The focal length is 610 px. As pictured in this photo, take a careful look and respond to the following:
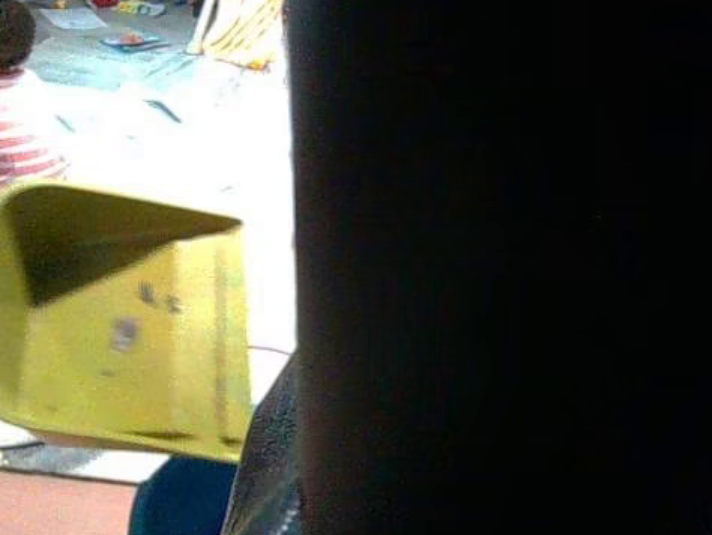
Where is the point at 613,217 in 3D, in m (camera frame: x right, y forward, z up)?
(0.026, 0.060, 0.005)

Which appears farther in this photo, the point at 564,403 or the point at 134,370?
the point at 134,370

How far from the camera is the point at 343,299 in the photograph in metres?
0.067

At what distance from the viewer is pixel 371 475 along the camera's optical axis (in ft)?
0.243

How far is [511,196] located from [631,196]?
0.011m

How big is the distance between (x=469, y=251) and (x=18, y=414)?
571mm

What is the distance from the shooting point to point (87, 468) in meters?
0.959

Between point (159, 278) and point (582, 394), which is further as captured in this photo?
point (159, 278)

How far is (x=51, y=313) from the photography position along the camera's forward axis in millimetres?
594

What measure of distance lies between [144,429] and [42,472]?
0.490 m

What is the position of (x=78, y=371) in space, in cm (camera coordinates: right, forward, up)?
(-26.1, 58.2, -9.8)

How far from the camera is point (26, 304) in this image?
58.0 centimetres

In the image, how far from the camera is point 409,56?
0.059m

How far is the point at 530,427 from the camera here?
67 millimetres

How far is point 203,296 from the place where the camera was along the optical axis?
0.646 metres

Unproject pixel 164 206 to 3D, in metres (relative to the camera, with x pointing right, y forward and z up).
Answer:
(-0.196, 0.629, 0.063)

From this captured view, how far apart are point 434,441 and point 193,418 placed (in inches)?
22.02

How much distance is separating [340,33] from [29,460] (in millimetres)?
1072

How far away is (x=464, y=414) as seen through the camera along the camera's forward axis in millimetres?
68
